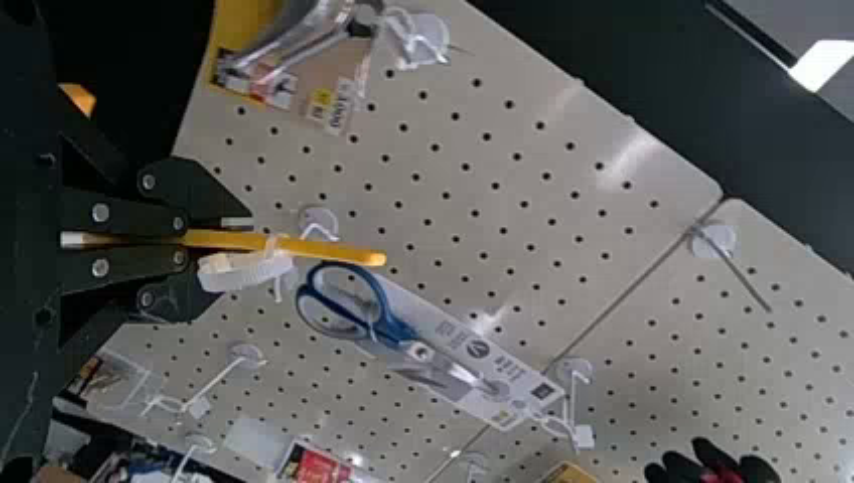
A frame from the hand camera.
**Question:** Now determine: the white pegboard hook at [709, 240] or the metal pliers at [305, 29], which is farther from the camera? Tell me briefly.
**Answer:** Looks like the white pegboard hook.

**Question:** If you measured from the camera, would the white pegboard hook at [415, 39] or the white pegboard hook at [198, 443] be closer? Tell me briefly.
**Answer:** I'd say the white pegboard hook at [415, 39].

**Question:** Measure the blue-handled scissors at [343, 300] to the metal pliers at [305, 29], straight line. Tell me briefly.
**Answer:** Around 181 millimeters, point to point.

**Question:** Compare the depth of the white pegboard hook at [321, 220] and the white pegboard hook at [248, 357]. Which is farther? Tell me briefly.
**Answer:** Probably the white pegboard hook at [248, 357].

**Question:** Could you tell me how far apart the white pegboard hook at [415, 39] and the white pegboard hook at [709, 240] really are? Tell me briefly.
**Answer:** Approximately 286 millimeters.

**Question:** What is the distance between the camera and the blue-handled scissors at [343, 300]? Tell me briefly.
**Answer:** Roughly 321 millimeters from the viewpoint.

